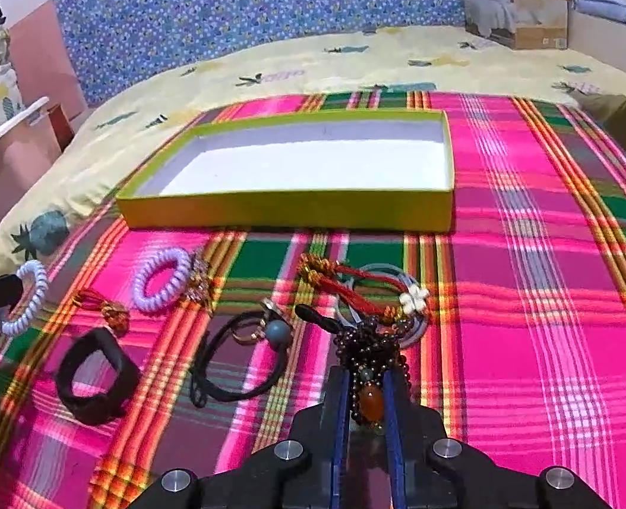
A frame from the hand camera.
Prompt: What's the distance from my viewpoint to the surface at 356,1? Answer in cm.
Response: 126.3 centimetres

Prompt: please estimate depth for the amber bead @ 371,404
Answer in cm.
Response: 11.1 centimetres

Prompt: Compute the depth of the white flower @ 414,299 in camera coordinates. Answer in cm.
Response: 18.0 centimetres

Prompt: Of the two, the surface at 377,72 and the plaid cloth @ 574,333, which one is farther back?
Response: the surface at 377,72

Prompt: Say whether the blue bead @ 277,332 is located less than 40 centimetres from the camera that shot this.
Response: yes

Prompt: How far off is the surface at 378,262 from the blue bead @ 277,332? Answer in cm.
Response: 7.8 centimetres

